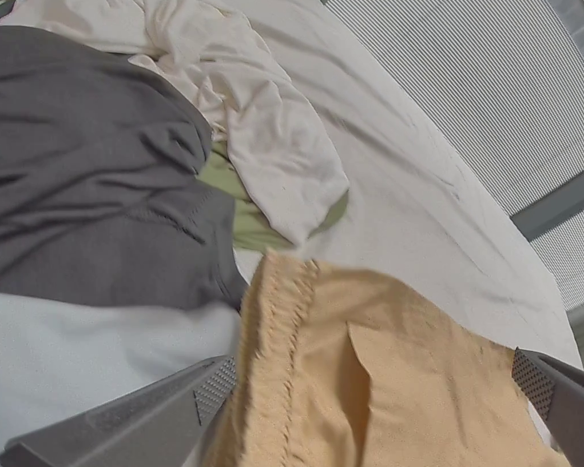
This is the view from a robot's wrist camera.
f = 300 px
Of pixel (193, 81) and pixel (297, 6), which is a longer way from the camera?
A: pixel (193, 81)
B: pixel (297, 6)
B: pixel (297, 6)
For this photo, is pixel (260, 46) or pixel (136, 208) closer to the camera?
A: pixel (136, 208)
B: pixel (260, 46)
A: pixel (136, 208)
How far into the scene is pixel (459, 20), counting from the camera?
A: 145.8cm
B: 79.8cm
B: 79.8cm
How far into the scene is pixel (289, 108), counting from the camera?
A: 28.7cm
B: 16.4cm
A: 28.7cm
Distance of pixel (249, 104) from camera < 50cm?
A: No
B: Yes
B: Yes
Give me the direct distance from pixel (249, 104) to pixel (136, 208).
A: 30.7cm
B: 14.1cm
B: 14.1cm
